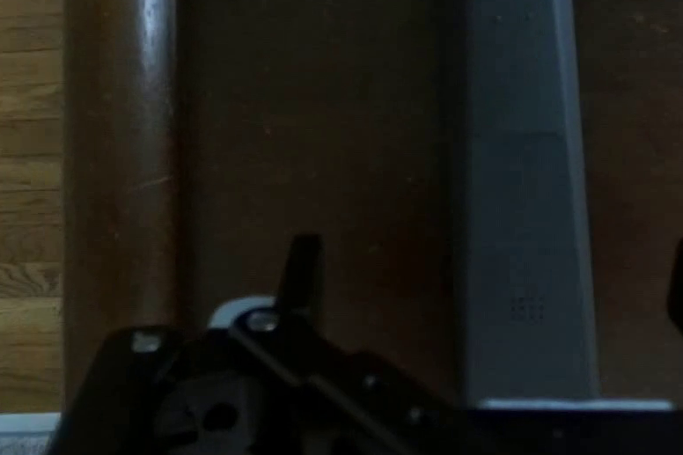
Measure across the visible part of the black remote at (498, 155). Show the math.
True span ≈ 4.3 cm
Edge pixels: (450, 158), (582, 150)
Span in pixels = √((582 - 450)² + (158 - 150)²) = 132 px
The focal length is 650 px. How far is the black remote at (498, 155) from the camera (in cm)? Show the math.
Depth = focal length · true span / span in pixels = 650 · 4.3 / 132 = 21.2 cm
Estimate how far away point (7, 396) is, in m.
0.963
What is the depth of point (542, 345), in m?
0.210
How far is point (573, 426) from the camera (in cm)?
9.2
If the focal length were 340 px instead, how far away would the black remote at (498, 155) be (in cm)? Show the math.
Depth = focal length · true span / span in pixels = 340 · 4.3 / 132 = 11.1 cm
